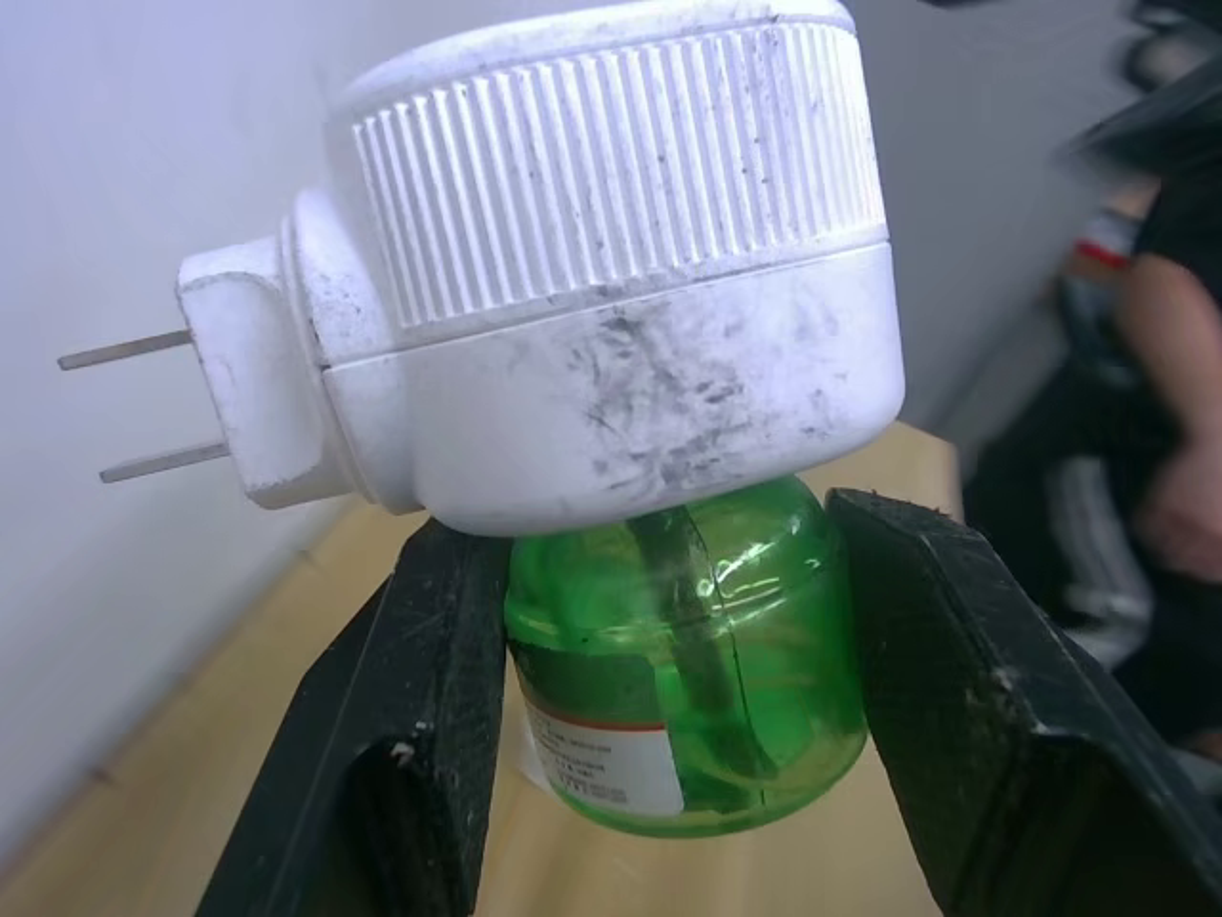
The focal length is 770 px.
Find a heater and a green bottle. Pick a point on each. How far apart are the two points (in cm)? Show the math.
Heater: pixel (594, 266), depth: about 6.1 cm
Green bottle: pixel (678, 660), depth: about 7.7 cm
Offset across the image: about 3.7 cm
Depth offset = 7.7 - 6.1 = 1.6 cm
Distance = sqrt(offset across the image^2 + depth offset^2) = sqrt(3.7^2 + 1.6^2) = 4.0 cm
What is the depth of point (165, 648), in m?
0.247
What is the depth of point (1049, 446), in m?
0.909
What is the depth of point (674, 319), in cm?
6.2
